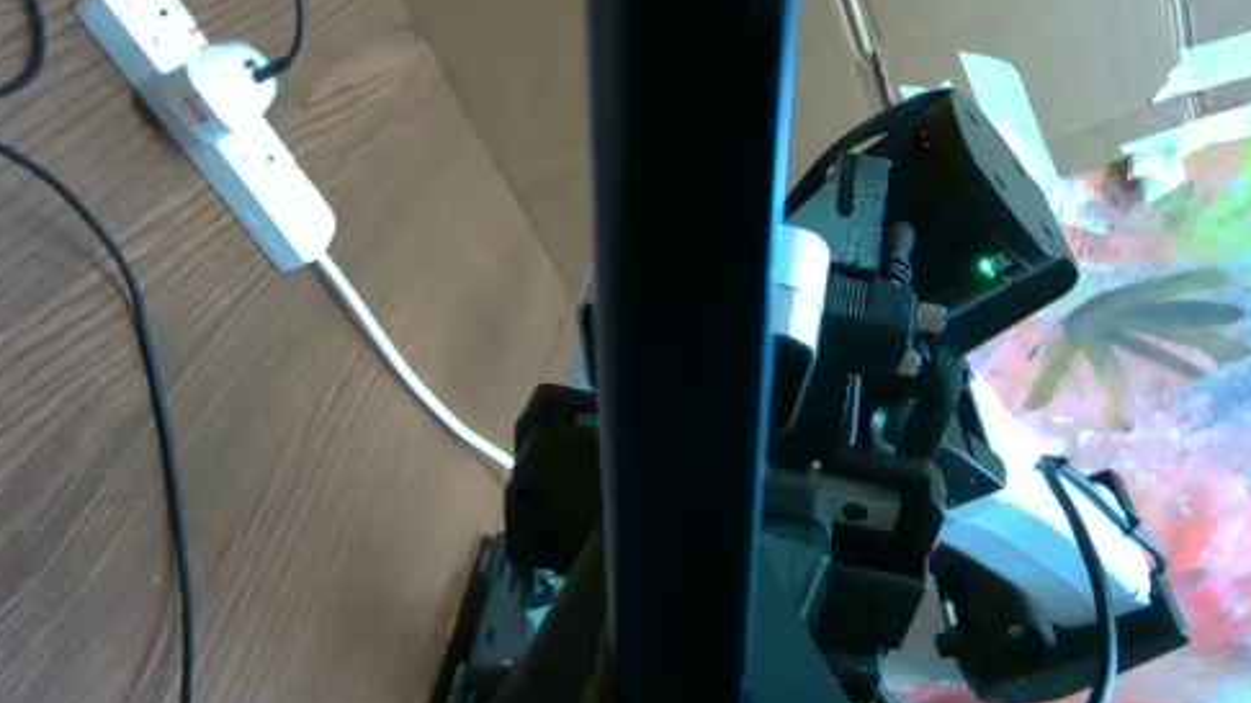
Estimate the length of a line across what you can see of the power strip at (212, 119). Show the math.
True size ≈ 6.2 cm
Edges: (181, 144), (258, 83)
Size in the image = √((258 − 181)² + (144 − 83)²) = 98 px
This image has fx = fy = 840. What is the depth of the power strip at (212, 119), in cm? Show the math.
Distance = focal length × true size / size in the image = 840 × 6.2 / 98 = 53.1 cm
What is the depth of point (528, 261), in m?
0.965
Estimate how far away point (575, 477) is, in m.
0.197
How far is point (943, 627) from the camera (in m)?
0.455
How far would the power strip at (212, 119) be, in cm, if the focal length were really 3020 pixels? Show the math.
Distance = focal length × true size / size in the image = 3020 × 6.2 / 98 = 191.1 cm
